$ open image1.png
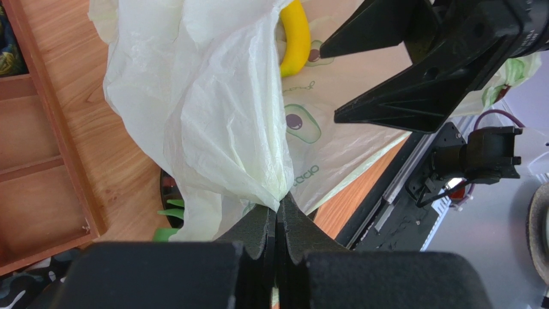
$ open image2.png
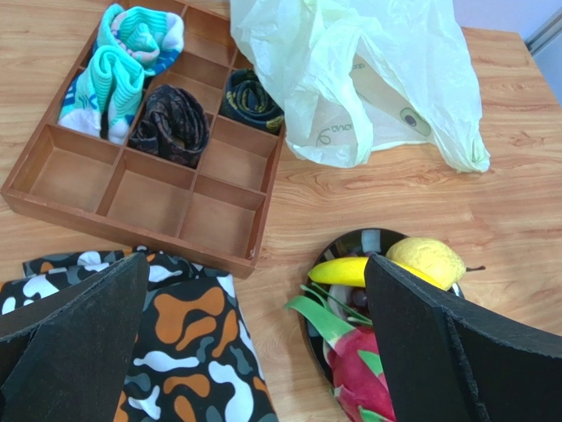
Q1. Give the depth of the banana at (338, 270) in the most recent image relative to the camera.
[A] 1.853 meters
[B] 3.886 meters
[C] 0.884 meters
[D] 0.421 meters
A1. D

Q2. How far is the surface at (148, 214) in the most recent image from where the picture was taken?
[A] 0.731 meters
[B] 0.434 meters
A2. B

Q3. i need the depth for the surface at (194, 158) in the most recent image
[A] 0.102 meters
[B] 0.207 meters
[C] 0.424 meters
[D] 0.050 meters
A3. C

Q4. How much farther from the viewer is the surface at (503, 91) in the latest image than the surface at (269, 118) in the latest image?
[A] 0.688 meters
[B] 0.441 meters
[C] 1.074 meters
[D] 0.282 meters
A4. D

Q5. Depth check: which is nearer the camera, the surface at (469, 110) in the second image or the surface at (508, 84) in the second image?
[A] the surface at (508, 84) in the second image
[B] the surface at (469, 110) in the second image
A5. B

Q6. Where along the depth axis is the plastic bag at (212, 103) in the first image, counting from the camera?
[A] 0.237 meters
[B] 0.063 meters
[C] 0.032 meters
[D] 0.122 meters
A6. D

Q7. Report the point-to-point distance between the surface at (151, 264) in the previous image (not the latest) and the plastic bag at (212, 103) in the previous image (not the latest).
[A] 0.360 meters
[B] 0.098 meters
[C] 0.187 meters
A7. B

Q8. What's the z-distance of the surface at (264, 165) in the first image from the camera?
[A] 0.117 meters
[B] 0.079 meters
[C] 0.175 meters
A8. A

